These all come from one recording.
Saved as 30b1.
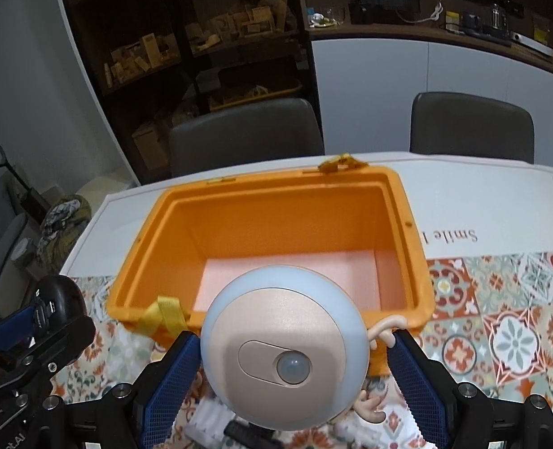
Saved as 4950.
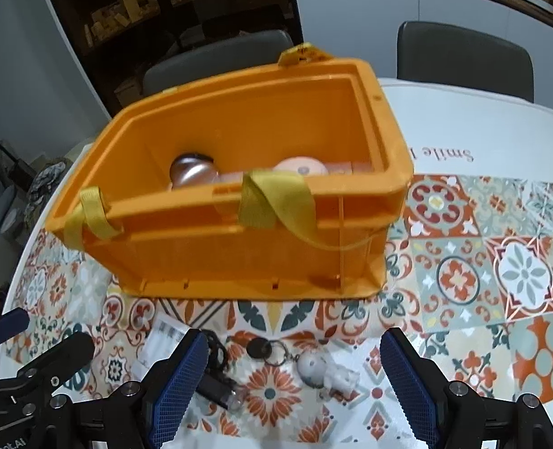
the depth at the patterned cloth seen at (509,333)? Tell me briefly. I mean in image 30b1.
Roughly 9.8 in.

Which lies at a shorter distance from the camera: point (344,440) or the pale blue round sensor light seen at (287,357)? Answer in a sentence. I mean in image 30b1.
I'd say the pale blue round sensor light seen at (287,357).

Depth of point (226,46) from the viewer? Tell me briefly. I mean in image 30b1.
33.6 in.

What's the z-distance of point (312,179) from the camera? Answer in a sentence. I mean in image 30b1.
I'd say 12.4 in.

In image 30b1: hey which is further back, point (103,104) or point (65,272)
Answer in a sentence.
I think point (103,104).

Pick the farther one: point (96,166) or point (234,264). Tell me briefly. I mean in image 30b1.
Looks like point (96,166).

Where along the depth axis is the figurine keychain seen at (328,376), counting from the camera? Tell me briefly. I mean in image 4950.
Close to 7.3 in.

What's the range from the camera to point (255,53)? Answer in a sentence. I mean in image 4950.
It's roughly 21.1 in from the lens.

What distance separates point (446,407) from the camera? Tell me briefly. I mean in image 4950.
Approximately 2.2 in.

